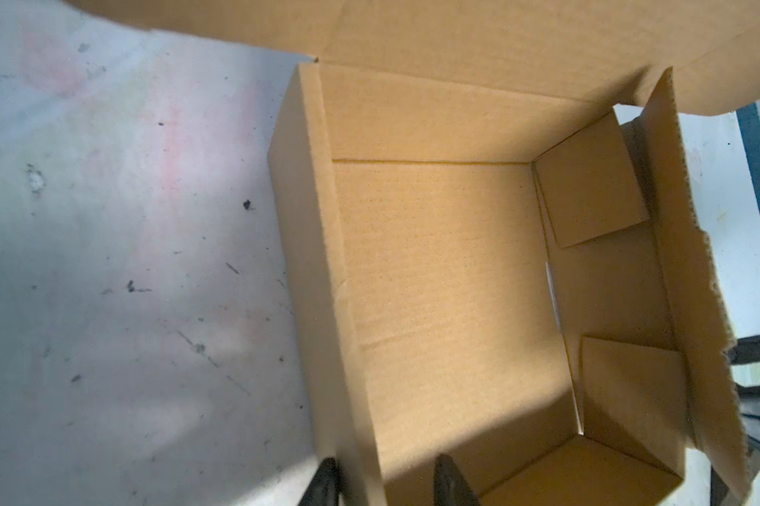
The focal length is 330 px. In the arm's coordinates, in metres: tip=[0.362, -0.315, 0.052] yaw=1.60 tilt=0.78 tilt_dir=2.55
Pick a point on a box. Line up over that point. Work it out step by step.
Box: at (513, 328)
Where the gripper would land: (339, 427)
Gap right in the image ≈ 0.097 m
Gap up in the image ≈ 0.034 m
Image right, in the arm's axes = (cos(yaw), sin(yaw)) = (cos(1.60), sin(1.60)) = (-0.029, 1.000)
Image up, in the arm's axes = (-sin(yaw), cos(yaw)) = (-1.000, -0.029)
Move = gap right × image right + gap up × image up = 0.097 × (-0.029, 1.000) + 0.034 × (-1.000, -0.029) = (-0.037, 0.096) m
Goal = tip + move = (0.362, -0.315) + (-0.037, 0.096) = (0.325, -0.219) m
Length of the move = √((-0.037)² + 0.096²) = 0.103 m
Lined up before the move (within 0.02 m)? 0.103 ≥ 0.02, so no
